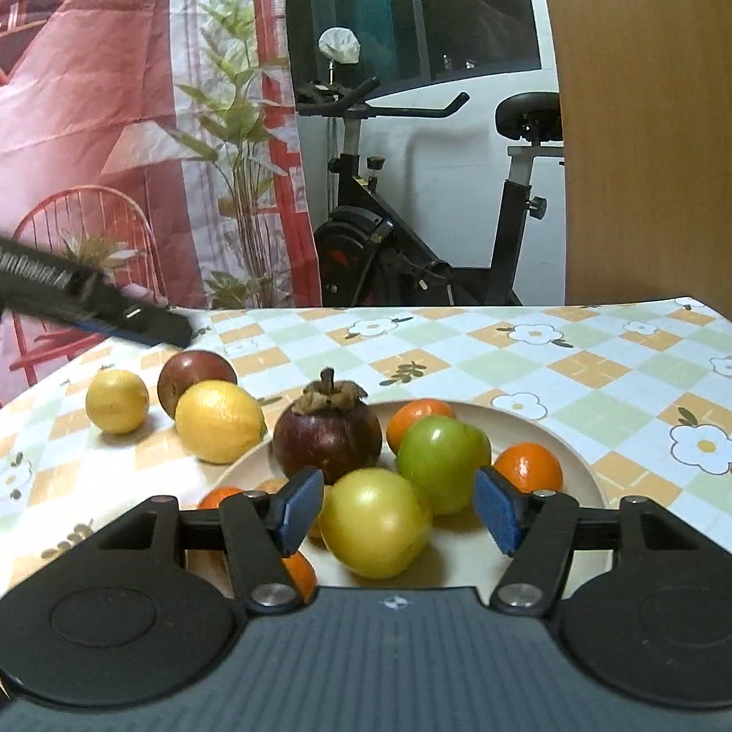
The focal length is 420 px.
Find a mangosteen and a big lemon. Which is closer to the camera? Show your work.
Mangosteen: at (328, 436), depth ≈ 20.3 cm
Big lemon: at (218, 420), depth ≈ 24.5 cm
Comparison: 20.3 < 24.5
Answer: mangosteen
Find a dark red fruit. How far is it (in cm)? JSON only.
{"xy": [195, 371], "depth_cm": 29.0}
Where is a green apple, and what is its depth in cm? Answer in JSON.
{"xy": [444, 459], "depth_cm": 17.3}
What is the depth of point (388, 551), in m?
0.14
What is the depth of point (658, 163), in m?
0.44
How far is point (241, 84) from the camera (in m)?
0.93
